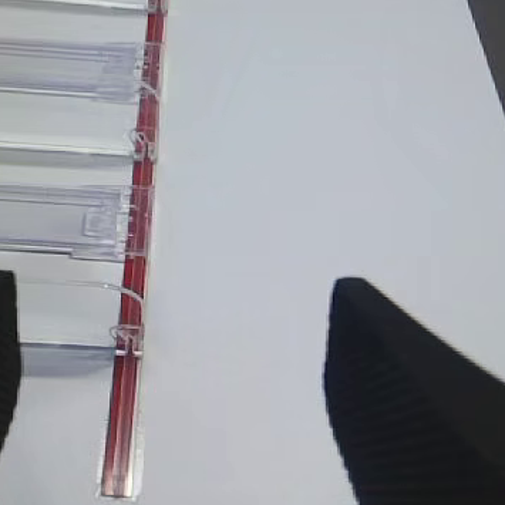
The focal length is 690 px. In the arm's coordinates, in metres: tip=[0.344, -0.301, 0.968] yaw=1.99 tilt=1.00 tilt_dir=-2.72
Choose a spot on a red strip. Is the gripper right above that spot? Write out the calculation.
Red strip: at (127, 369)
Going straight down, the gripper lands at: (174, 504)
Offset right in the picture ≈ -0.020 m
Offset up in the picture ≈ 0.051 m
Picture right, in the arm's axes = (cos(yaw), sin(yaw)) = (cos(1.99), sin(1.99)) = (-0.407, 0.913)
Picture up, in the arm's axes = (-sin(yaw), cos(yaw)) = (-0.913, -0.407)
Move = offset right * picture right + offset up * picture up = -0.020 * (-0.407, 0.913) + 0.051 * (-0.913, -0.407) = (-0.038, -0.039) m
Goal = tip + move = (0.344, -0.301) + (-0.038, -0.039) = (0.306, -0.340) m
Length of the move = sqrt((-0.038)^2 + (-0.039)^2) = 0.054 m
Lined up (within 0.02 m)? 0.054 >= 0.02, so no
